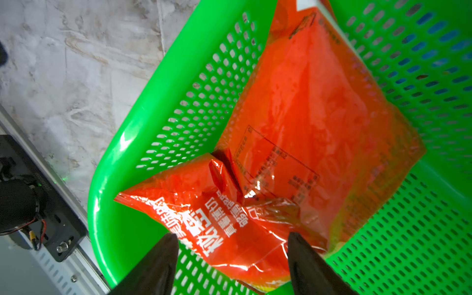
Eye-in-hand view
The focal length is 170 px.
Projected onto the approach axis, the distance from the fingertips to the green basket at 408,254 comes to 41 millimeters.
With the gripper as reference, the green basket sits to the right.
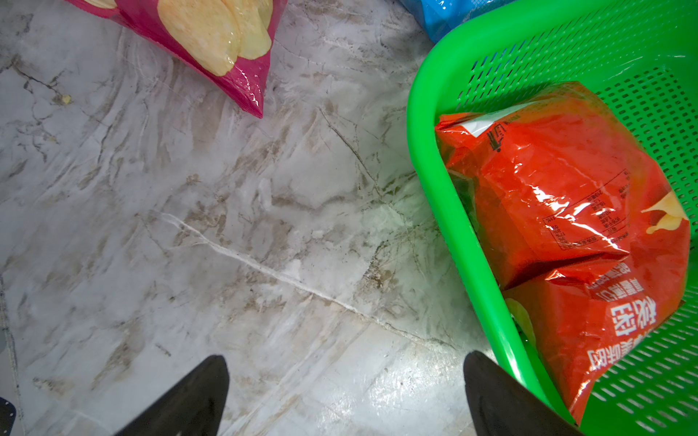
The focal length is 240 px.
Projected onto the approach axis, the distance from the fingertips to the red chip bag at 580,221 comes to 65 millimeters.
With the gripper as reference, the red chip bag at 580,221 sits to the right.
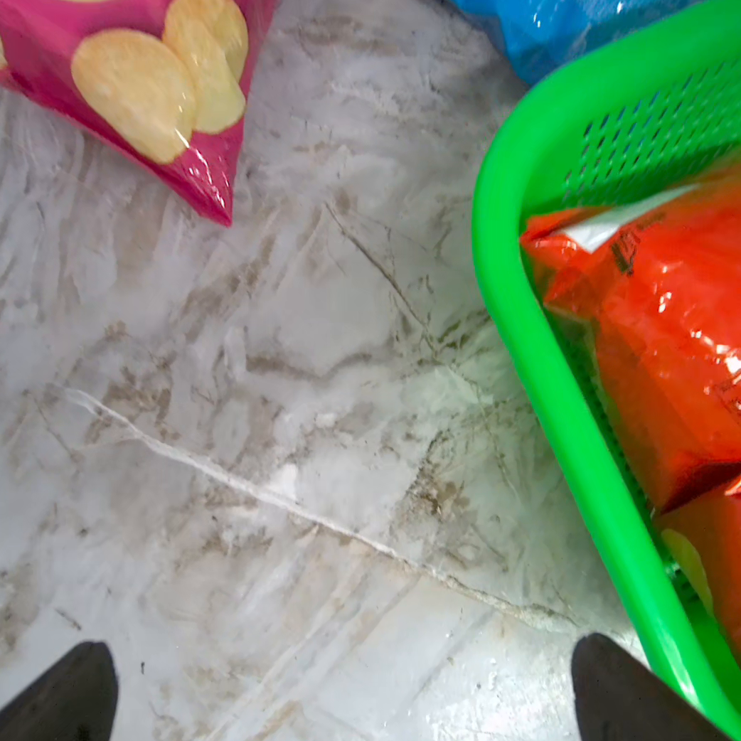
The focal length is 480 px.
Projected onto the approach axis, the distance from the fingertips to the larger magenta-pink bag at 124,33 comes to 193 millimeters.
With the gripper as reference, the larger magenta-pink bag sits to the left.
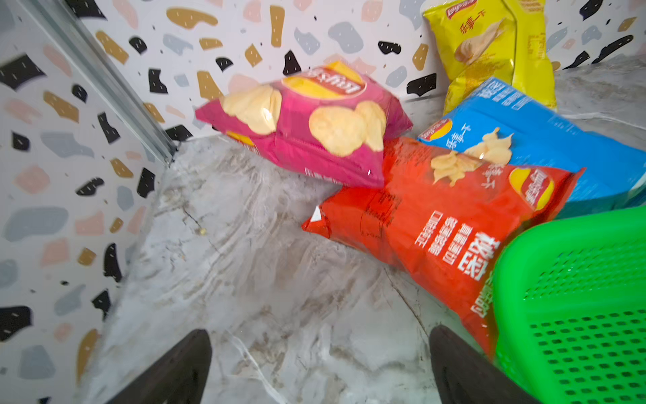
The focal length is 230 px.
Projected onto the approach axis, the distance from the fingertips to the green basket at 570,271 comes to 72 millimeters.
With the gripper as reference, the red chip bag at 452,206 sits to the right.
